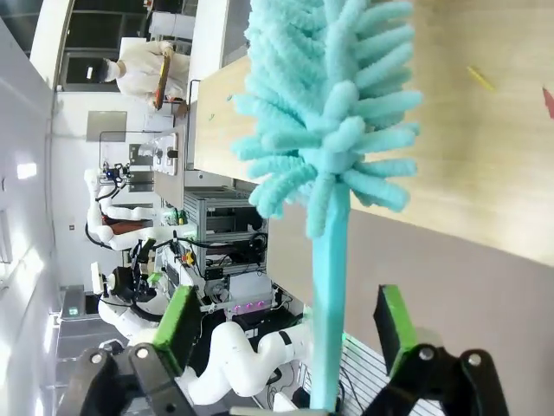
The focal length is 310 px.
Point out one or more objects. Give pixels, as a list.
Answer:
- duster (325, 113)

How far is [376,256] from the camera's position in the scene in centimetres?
69.0

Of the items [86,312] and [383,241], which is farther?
[86,312]

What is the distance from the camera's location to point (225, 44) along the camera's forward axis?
1.394 meters

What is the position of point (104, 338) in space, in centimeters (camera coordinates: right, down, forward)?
(-280.1, 201.2, 426.8)

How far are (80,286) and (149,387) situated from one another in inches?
265.05

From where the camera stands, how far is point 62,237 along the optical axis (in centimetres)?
499.3

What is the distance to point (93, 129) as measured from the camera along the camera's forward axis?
4.715 metres

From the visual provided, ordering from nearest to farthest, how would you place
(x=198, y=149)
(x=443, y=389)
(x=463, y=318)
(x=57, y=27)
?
(x=443, y=389)
(x=463, y=318)
(x=198, y=149)
(x=57, y=27)

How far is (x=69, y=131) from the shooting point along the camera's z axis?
178.24 inches

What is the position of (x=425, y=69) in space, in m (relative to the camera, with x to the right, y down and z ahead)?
(0.113, -0.109, 0.202)

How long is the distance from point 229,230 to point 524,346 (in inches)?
90.10

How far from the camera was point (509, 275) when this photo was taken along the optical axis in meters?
0.422

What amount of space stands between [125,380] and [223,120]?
0.498 meters

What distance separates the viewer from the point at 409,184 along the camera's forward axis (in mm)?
229

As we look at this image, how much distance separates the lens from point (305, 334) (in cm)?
98.7

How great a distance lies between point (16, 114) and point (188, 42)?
8.615 feet

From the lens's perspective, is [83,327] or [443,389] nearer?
[443,389]
